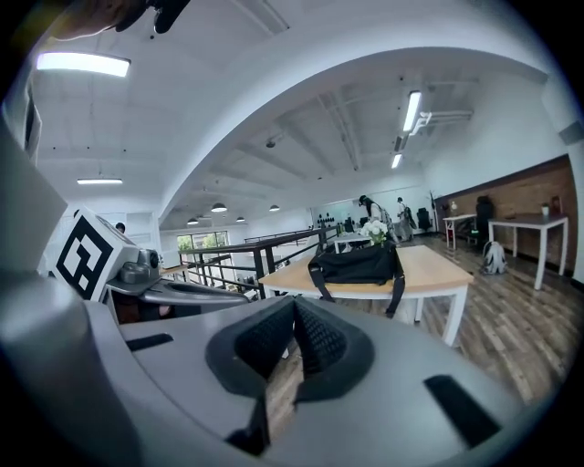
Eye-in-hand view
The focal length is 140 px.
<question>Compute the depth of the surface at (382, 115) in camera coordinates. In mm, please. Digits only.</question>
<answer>2366</answer>
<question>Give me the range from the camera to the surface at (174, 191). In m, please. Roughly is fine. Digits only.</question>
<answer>2.16</answer>
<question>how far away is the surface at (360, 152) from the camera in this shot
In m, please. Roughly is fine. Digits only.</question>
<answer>4.26</answer>
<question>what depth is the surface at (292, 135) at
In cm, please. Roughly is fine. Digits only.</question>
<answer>319</answer>
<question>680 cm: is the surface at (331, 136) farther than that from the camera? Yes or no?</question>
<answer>No</answer>
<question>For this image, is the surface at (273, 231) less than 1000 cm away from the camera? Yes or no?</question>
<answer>Yes</answer>
